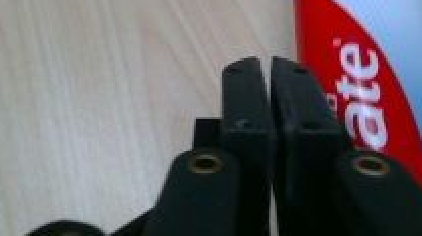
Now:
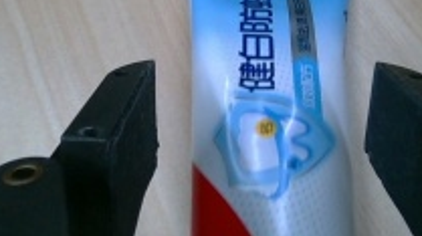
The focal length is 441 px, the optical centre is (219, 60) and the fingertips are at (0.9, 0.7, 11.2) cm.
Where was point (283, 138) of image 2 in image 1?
out of view
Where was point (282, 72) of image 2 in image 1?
out of view
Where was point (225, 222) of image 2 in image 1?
[326, 10]
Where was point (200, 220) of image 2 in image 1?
[306, 13]
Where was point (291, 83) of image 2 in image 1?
out of view
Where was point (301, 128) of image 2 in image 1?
out of view
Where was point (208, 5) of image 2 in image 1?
out of view
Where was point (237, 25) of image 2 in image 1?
out of view
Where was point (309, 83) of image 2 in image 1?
out of view
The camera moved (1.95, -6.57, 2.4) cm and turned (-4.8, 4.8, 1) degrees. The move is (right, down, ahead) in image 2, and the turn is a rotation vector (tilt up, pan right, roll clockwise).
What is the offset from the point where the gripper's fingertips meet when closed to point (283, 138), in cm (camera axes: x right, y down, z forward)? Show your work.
In image 1: out of view, so can't triangulate
Depth by eye: about 11.7 cm
Right of the camera = (x - centre x) * depth / focal length = (283 - 219) * 11.7 / 441 = 1.7 cm
Down from the camera = (y - centre y) * depth / focal length = (138 - 60) * 11.7 / 441 = 2.1 cm
Offset = (right, down, depth) - fingertips = (1.7, 2.1, 11.7) - (0.9, 0.7, 11.2) = (0.8, 1.4, 0.5) cm
Would closing now pinch that exact spot? maybe
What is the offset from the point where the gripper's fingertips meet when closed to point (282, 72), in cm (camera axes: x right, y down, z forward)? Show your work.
In image 1: out of view, so can't triangulate
Depth by eye: about 12.8 cm
Right of the camera = (x - centre x) * depth / focal length = (282 - 219) * 12.8 / 441 = 1.8 cm
Down from the camera = (y - centre y) * depth / focal length = (72 - 60) * 12.8 / 441 = 0.3 cm
Offset = (right, down, depth) - fingertips = (1.8, 0.3, 12.8) - (0.9, 0.7, 11.2) = (0.9, -0.4, 1.6) cm
Would closing now pinch that exact spot? no
